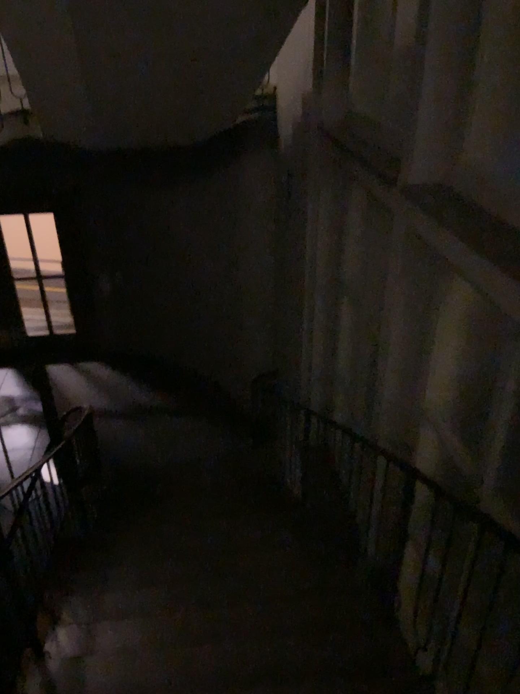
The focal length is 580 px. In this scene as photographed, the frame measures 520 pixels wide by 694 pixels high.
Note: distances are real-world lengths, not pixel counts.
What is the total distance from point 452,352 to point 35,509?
214cm

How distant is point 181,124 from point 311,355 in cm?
210

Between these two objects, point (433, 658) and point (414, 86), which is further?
point (414, 86)

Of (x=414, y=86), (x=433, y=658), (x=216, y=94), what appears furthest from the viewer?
(x=216, y=94)

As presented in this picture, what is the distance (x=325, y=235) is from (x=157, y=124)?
1469 mm

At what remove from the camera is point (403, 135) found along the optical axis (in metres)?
2.74

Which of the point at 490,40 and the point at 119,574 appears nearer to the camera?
the point at 490,40

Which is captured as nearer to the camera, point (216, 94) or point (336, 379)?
point (216, 94)

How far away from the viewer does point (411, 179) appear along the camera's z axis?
2.60 metres

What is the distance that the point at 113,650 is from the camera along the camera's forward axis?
2.59 meters

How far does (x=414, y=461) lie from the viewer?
126 inches

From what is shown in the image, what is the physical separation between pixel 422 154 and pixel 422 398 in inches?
50.4

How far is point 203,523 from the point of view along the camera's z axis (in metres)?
4.18

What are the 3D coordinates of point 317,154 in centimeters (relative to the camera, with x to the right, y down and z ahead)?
(42, -134, 422)

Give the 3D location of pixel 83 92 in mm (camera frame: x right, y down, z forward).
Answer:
(-1033, -1459, 3424)

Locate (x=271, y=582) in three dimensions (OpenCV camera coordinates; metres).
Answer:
(0.07, 1.34, 3.20)

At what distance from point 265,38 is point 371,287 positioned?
1.64 metres

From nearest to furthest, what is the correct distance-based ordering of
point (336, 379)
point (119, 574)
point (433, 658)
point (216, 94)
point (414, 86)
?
point (433, 658) < point (414, 86) < point (119, 574) < point (216, 94) < point (336, 379)

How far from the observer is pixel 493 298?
1993 millimetres

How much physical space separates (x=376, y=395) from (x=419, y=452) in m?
0.75

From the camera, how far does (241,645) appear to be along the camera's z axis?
2.58 metres

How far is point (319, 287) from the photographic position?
4652 millimetres

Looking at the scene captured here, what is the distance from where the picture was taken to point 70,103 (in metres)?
3.60
